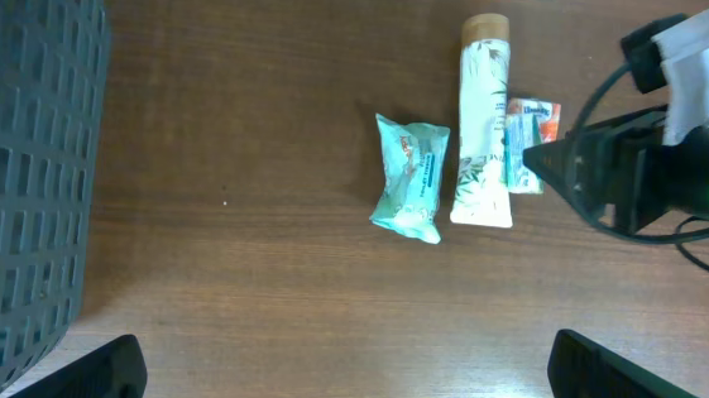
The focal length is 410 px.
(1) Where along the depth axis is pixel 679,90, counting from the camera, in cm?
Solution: 25.5
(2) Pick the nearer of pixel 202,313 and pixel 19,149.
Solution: pixel 19,149
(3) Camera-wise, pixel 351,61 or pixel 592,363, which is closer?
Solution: pixel 592,363
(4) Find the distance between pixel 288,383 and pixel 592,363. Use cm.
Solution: 37.9
